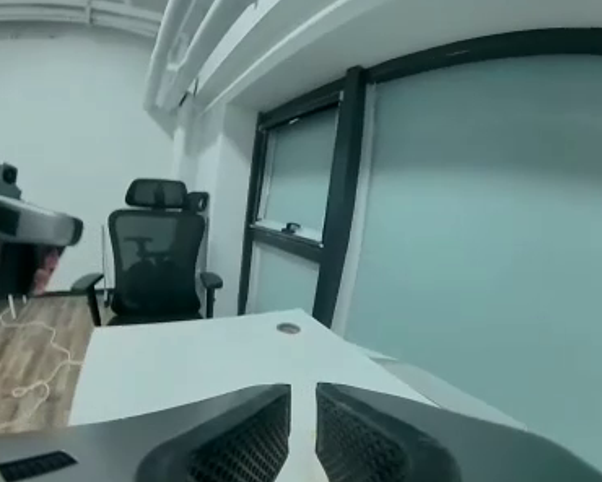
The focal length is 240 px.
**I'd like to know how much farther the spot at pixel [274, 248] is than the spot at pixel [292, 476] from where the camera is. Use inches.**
58.5 inches

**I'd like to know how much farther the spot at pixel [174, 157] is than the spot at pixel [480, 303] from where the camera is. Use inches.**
53.9 inches

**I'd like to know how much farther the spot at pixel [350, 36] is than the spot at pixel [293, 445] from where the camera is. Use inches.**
19.6 inches

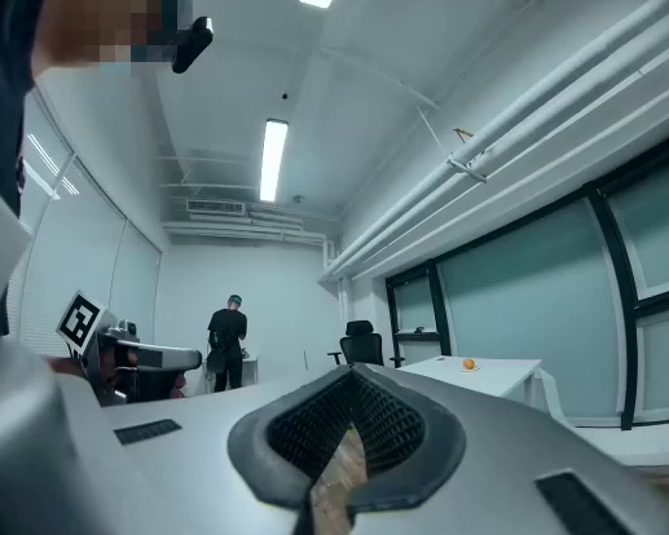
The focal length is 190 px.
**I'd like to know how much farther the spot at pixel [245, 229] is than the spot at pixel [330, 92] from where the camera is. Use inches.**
57.5 inches

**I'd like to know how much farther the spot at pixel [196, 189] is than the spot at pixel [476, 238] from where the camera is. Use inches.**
48.0 inches

